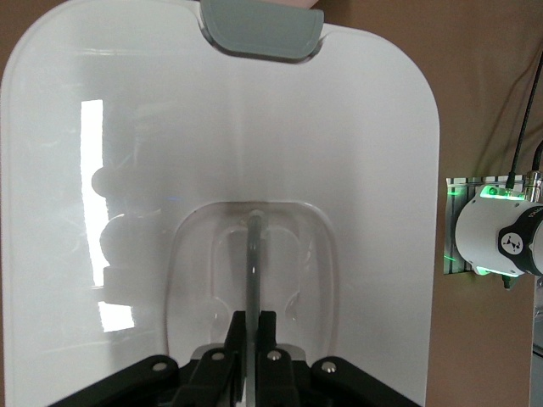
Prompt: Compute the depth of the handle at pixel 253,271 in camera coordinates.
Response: I'd estimate 166 mm.

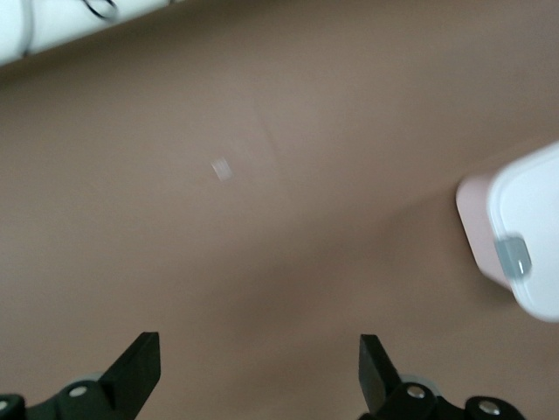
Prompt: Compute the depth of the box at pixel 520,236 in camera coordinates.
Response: I'd estimate 463 mm.

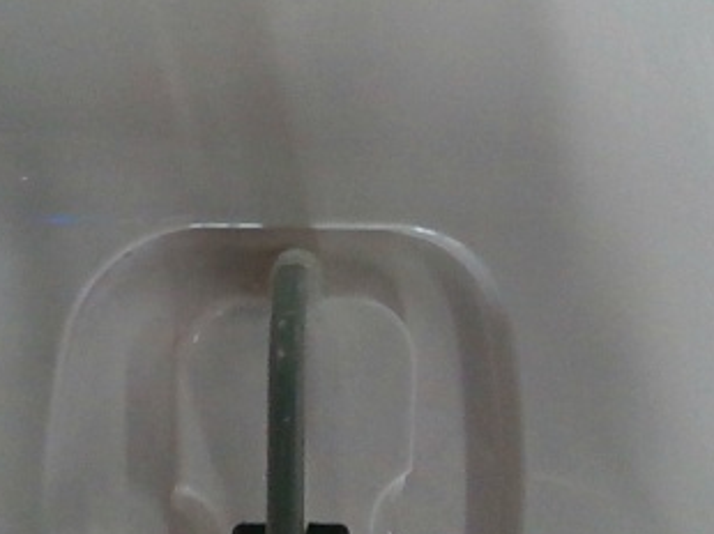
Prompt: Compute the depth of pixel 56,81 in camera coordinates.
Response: I'd estimate 186 mm.

